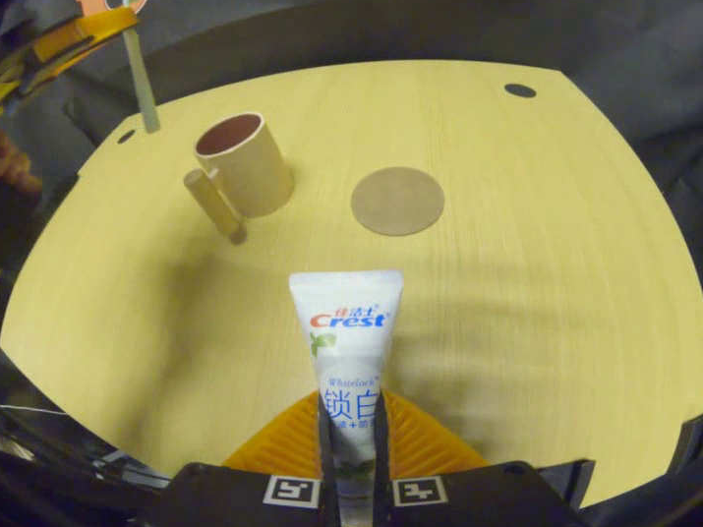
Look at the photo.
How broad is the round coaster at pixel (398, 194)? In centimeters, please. Roughly 8.8 cm.
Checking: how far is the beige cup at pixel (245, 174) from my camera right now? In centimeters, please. Roughly 25.2 cm.
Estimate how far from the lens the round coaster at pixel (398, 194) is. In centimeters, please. Roughly 29.1 cm.
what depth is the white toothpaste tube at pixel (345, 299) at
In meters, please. Roughly 0.129 m.
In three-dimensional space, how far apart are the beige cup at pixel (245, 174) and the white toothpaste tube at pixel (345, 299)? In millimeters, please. Roughly 185 mm.
